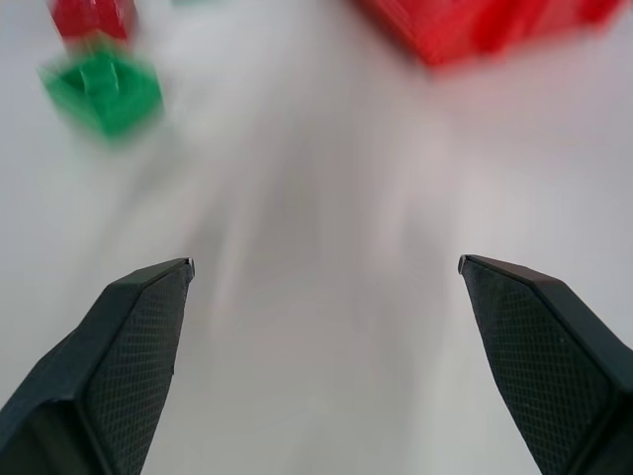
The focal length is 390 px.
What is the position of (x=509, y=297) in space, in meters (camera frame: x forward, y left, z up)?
(0.080, -0.041, -0.013)

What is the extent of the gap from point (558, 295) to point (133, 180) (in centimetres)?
14.8

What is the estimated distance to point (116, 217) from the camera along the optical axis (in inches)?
5.74

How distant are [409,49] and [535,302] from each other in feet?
0.549

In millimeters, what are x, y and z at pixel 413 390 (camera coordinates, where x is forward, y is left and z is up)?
(112, -29, -45)

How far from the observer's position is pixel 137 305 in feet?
0.229

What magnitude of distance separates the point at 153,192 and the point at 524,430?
142mm

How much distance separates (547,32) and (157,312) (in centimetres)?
24.5

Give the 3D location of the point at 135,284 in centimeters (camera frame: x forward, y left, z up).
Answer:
(7.4, 3.4, -0.9)

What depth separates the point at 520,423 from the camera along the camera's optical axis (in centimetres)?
7.5

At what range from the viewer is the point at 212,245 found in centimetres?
14.4

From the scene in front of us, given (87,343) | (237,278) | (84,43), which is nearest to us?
(87,343)

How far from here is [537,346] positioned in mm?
70

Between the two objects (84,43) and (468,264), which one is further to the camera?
(84,43)

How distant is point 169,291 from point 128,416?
0.027 meters

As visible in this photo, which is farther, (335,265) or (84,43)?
(84,43)

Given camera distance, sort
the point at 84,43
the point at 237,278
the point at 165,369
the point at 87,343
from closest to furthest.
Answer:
the point at 87,343
the point at 165,369
the point at 237,278
the point at 84,43

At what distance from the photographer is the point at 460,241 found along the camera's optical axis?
0.148 metres

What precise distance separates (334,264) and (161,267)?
0.221 ft

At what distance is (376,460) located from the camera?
101mm

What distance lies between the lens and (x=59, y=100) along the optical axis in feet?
0.527

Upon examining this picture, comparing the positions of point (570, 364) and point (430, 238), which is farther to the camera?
point (430, 238)

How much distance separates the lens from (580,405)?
61mm
